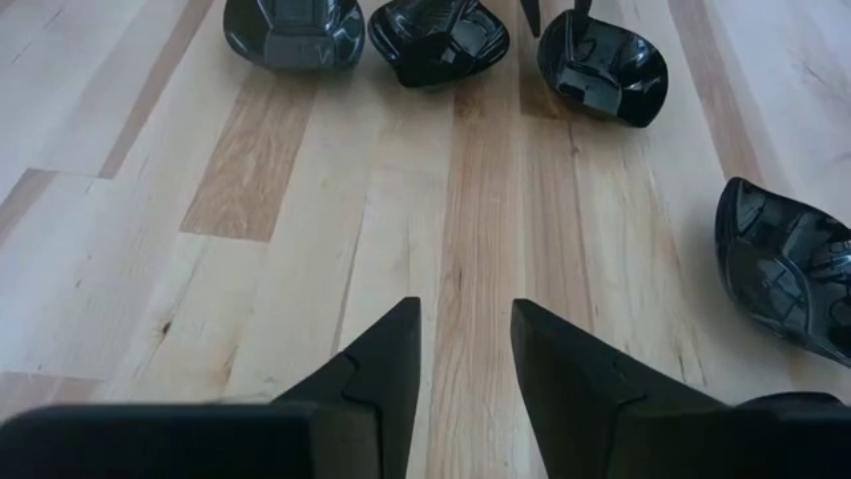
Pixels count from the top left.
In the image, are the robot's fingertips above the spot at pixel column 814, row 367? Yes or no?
Yes

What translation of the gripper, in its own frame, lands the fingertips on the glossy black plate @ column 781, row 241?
Right by 17.3 centimetres, down by 2.2 centimetres, forward by 11.3 centimetres

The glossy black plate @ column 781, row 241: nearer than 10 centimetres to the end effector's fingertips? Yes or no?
No

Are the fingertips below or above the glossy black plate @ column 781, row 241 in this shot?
Below

